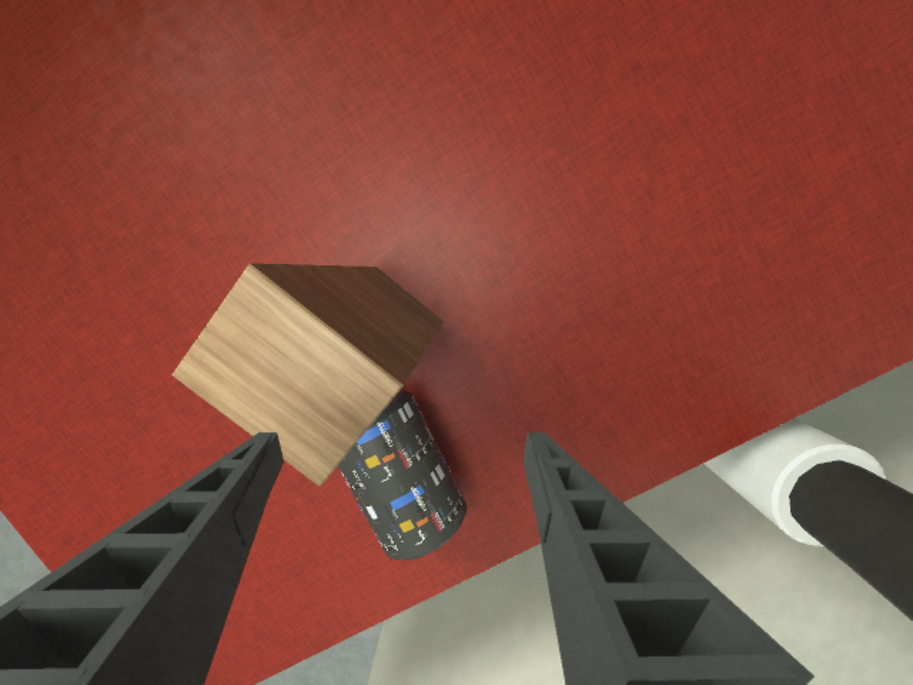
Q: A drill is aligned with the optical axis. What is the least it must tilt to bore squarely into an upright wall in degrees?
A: 80
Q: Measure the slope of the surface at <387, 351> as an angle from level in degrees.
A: 90
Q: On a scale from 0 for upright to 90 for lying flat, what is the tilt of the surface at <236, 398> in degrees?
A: 90
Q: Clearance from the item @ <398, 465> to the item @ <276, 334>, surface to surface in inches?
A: 0.4
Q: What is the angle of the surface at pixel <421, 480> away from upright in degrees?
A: 49
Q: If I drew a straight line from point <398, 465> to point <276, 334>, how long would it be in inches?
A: 6.6
